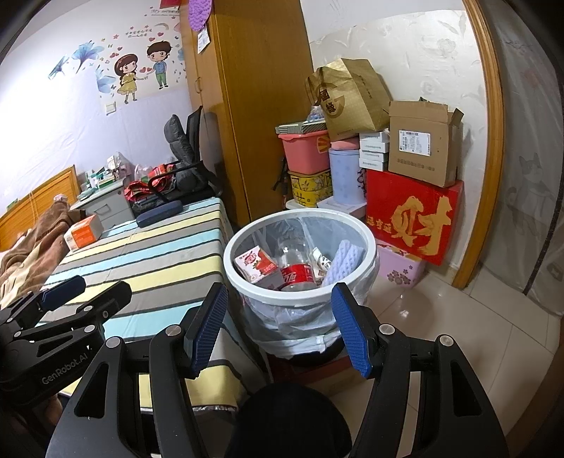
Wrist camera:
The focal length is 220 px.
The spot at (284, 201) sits 120.2 cm from the camera.
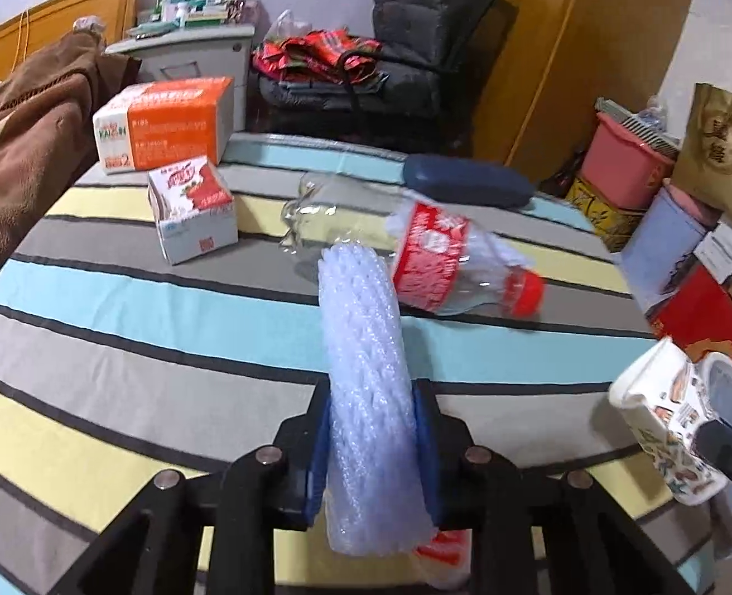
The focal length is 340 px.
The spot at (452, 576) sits 10.8 cm from the camera.
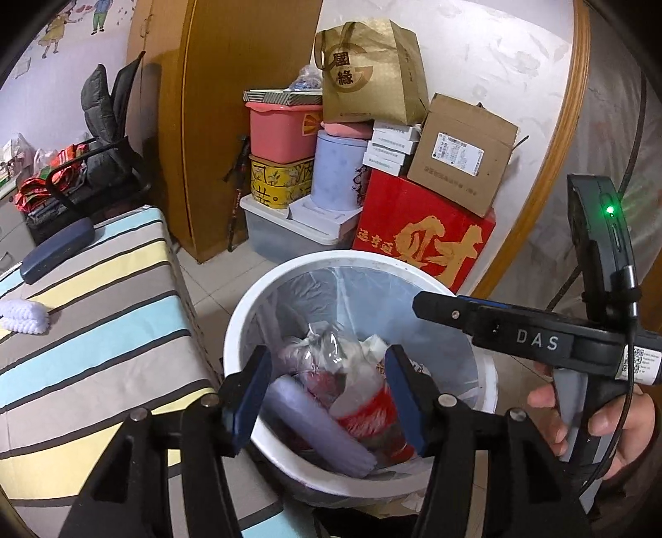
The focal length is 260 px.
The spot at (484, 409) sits 16.1 cm from the camera.
